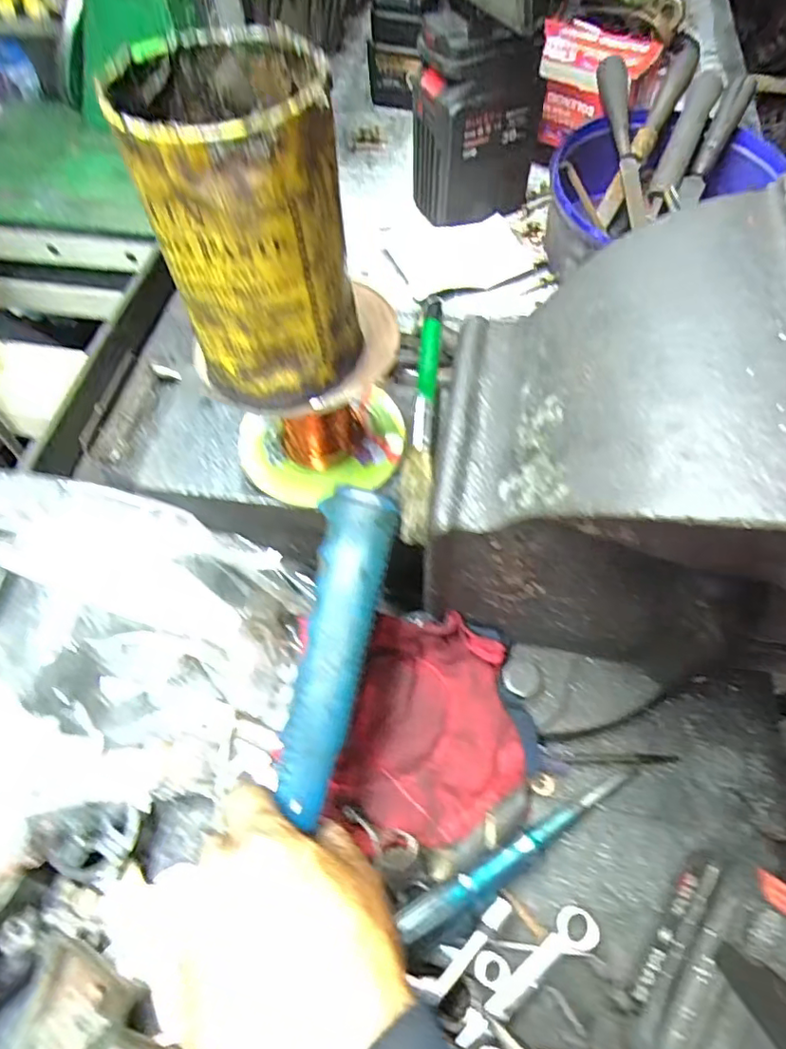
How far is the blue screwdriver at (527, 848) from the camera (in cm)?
35.6
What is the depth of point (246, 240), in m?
0.199
